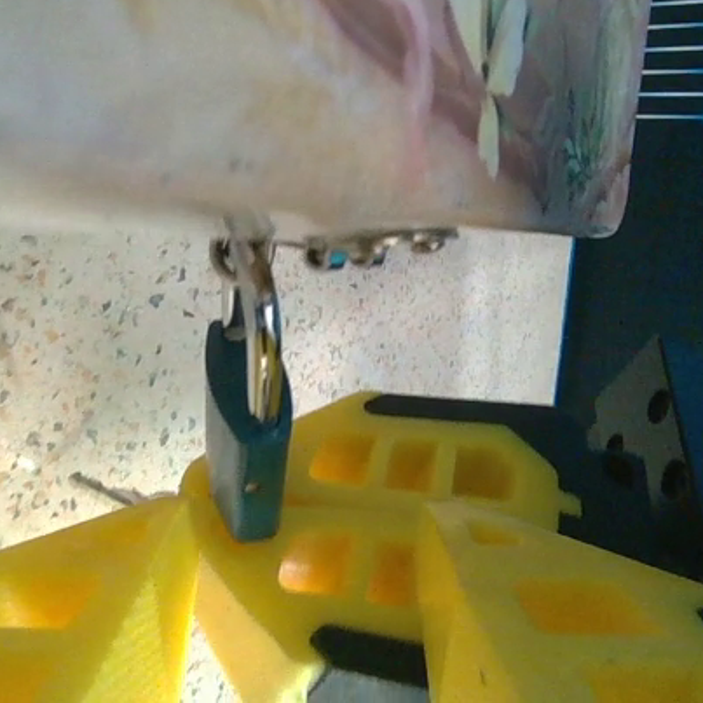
(1) In the hand cam, gripper up or down to aim squarely at the padlock at (248, 424)?
Solution: up
(2) Tool tip moves 0.8 inches along its heading. Still short of the padlock at (248, 424) afterwards?
Solution: no
